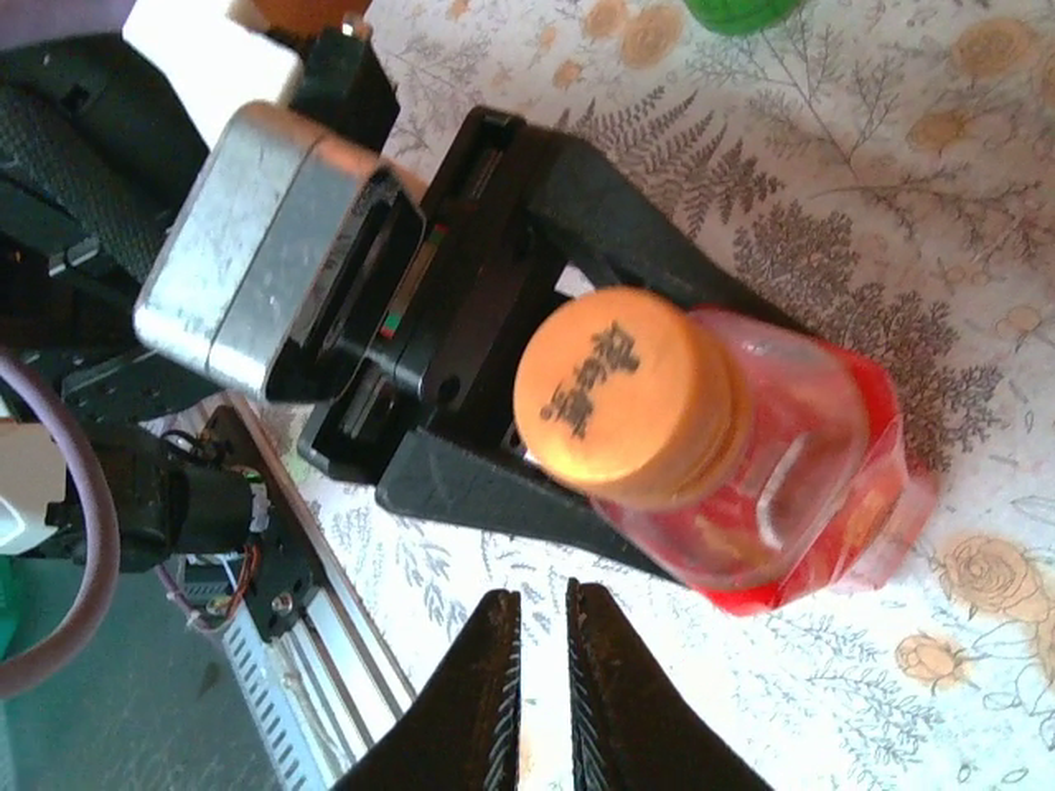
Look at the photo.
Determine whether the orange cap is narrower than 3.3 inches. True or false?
True
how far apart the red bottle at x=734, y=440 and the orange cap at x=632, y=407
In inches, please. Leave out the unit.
0.8
